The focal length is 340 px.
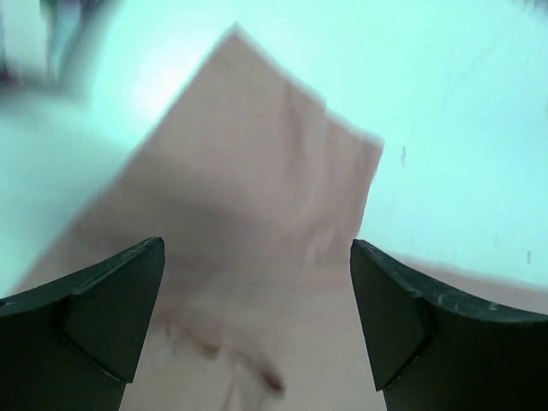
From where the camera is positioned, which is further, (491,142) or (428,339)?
(491,142)

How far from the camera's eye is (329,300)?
1.006 ft

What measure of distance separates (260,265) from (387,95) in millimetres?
180

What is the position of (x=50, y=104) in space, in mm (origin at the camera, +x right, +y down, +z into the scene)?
(-144, -69, 220)

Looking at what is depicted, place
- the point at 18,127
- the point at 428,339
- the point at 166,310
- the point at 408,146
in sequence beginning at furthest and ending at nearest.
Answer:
the point at 408,146 → the point at 166,310 → the point at 18,127 → the point at 428,339

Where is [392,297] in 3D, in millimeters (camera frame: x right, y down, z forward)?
(36, 26, 98)

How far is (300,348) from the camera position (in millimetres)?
307

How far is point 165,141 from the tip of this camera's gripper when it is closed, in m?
0.134

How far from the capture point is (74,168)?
231 millimetres

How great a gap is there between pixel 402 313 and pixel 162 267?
101mm

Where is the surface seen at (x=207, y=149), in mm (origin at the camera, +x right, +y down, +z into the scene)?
(-45, -45, 253)

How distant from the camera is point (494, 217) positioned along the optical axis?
343 mm

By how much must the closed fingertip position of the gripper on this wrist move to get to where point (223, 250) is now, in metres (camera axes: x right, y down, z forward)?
(-0.030, 0.017, 0.122)

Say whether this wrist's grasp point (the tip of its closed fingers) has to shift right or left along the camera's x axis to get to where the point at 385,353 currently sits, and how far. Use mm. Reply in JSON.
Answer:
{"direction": "right", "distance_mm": 42}

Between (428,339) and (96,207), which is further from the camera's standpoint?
(96,207)

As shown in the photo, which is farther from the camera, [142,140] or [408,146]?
[408,146]

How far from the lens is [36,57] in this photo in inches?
6.28

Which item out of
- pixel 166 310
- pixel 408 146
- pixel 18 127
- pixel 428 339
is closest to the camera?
pixel 428 339

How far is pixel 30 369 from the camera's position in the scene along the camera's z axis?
0.069 m

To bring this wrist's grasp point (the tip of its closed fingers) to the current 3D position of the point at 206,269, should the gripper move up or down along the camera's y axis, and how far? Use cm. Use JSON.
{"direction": "down", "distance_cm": 3.2}

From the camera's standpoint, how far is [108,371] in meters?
0.100

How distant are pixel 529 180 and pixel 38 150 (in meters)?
0.445

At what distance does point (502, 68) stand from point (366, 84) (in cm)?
14.5

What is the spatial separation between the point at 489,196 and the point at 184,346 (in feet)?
1.062

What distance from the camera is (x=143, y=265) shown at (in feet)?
0.417

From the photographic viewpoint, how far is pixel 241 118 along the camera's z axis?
25.5 cm

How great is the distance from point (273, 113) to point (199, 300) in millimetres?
161
